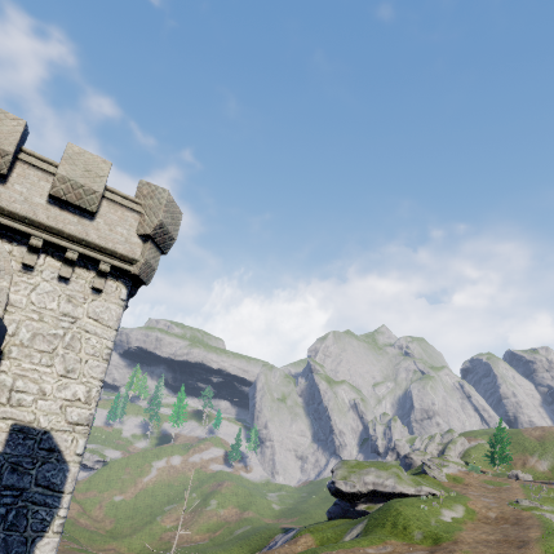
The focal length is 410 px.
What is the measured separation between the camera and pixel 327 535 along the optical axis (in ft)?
133

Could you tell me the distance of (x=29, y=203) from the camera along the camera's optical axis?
12284 millimetres

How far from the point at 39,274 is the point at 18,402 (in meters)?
3.78

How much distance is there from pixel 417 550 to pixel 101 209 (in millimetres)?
34663

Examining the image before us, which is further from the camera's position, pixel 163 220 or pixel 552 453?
pixel 552 453

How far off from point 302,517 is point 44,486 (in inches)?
2895

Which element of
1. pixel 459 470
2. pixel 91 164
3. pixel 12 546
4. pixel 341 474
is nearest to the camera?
pixel 12 546

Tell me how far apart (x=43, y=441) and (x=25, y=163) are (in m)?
8.16

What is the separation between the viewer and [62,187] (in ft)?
41.4

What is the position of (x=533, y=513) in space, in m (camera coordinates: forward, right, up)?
(39.92, 25.95, -24.06)

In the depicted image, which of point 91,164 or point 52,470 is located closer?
point 52,470

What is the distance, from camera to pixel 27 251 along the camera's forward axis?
1213 cm

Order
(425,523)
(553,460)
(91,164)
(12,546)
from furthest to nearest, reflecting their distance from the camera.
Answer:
(553,460)
(425,523)
(91,164)
(12,546)

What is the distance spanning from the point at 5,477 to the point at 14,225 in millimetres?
6969

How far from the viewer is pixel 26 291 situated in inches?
466

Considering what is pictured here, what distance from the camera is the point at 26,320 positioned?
1157cm

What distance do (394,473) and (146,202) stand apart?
48.5 metres

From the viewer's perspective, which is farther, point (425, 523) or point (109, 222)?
point (425, 523)

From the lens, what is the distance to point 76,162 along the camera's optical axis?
42.7 feet

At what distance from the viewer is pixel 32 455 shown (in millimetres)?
10495

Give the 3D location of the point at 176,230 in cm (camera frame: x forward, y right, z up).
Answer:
(1514, -368, 157)

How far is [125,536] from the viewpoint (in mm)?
67961

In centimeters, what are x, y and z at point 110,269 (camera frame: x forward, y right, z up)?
(1348, -548, 17)
